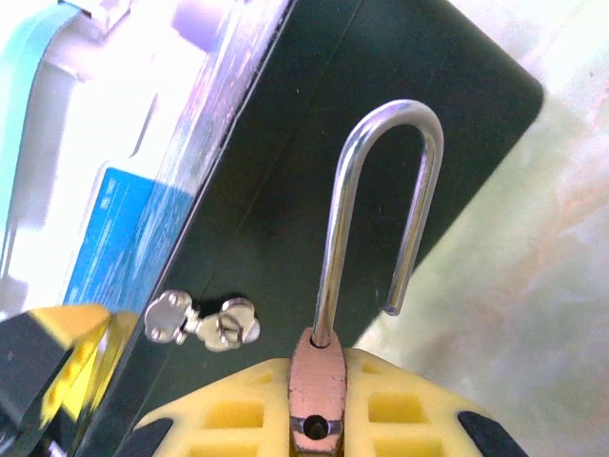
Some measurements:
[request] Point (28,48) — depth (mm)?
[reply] Approximately 211 millimeters.
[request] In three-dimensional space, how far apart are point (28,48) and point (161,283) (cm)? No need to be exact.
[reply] Approximately 19 centimeters.
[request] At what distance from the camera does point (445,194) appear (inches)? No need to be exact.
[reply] Approximately 5 inches.
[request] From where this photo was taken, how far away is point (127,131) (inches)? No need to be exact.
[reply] Approximately 10 inches.
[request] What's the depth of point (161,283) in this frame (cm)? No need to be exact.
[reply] Approximately 11 centimeters.
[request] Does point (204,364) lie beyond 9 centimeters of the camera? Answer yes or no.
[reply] Yes.
